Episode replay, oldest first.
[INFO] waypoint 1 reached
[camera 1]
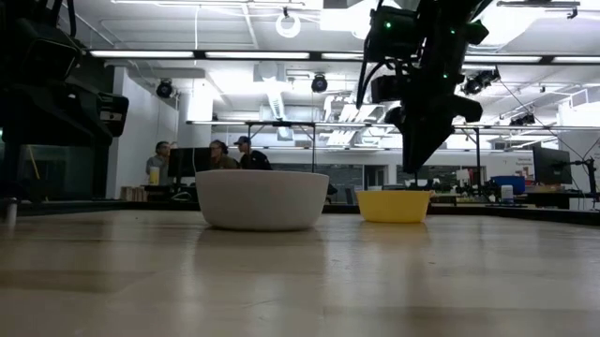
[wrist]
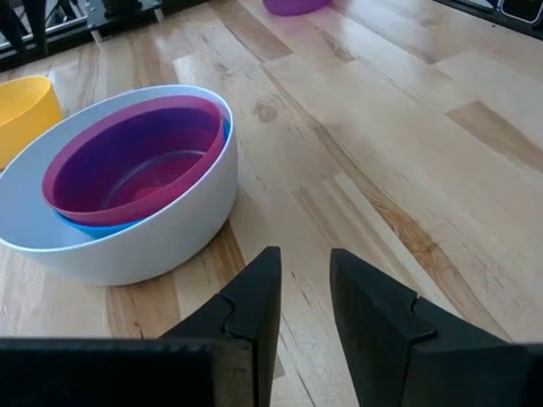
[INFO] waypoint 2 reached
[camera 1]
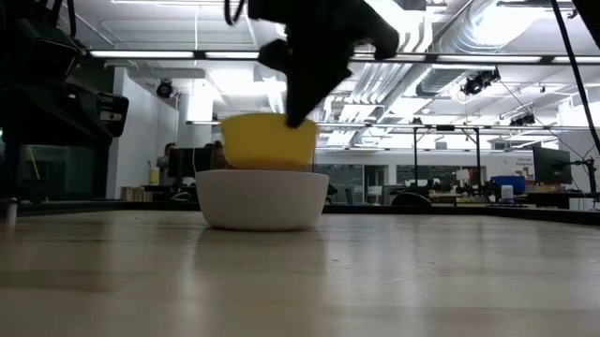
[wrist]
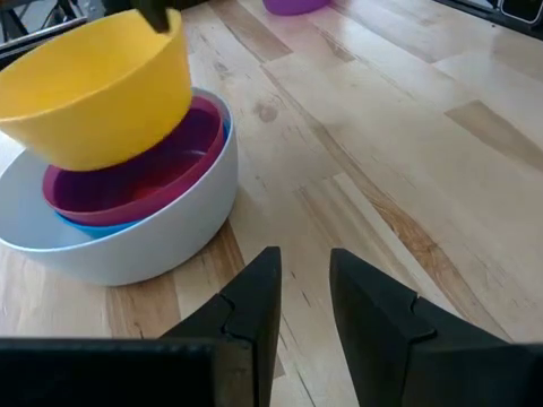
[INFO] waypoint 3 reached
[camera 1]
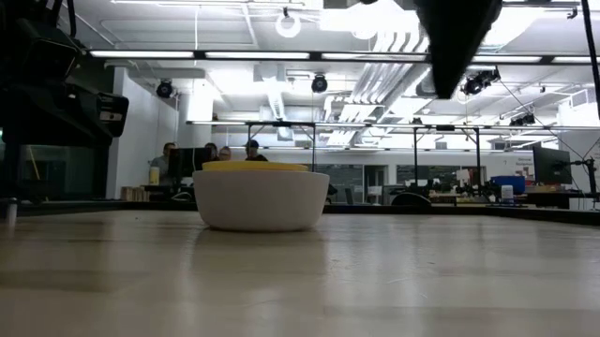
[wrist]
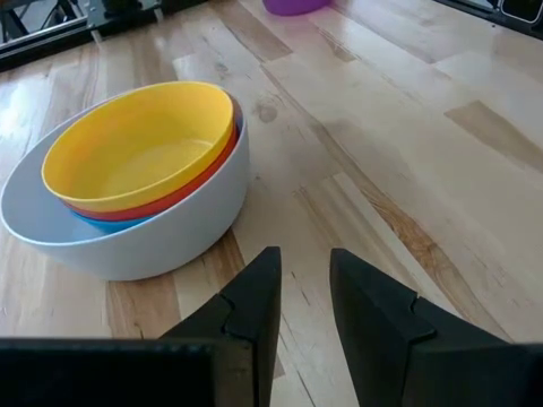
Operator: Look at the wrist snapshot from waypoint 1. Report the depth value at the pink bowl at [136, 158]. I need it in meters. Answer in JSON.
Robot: {"estimate_m": 0.290}
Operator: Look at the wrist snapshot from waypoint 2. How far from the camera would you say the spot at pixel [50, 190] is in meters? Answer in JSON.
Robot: {"estimate_m": 0.225}
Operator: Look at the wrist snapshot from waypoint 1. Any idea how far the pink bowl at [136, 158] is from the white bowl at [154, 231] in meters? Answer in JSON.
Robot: {"estimate_m": 0.123}
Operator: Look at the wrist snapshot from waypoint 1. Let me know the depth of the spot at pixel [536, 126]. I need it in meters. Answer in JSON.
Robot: {"estimate_m": 0.255}
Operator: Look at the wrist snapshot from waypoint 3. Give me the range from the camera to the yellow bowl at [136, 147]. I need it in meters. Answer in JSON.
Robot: {"estimate_m": 0.289}
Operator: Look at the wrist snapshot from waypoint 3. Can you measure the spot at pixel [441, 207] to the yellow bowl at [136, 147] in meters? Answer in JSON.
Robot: {"estimate_m": 0.226}
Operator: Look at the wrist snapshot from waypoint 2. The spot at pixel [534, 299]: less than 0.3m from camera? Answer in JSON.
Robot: {"estimate": true}
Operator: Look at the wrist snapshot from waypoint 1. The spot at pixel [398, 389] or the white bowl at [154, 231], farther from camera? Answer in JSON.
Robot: {"estimate": "white bowl at [154, 231]"}
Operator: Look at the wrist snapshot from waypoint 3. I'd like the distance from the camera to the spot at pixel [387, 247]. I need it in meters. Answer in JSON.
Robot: {"estimate_m": 0.212}
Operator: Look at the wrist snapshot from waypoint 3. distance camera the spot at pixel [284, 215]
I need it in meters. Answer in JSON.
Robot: {"estimate_m": 0.246}
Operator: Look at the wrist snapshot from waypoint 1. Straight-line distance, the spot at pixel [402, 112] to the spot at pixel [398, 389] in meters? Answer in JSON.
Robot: {"estimate_m": 0.272}
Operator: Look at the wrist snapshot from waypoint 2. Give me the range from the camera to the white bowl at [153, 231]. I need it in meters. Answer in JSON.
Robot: {"estimate_m": 0.187}
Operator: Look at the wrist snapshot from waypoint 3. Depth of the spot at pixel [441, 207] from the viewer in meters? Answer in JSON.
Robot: {"estimate_m": 0.223}
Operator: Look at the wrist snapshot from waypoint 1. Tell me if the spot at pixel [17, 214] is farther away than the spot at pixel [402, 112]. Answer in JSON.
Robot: {"estimate": false}
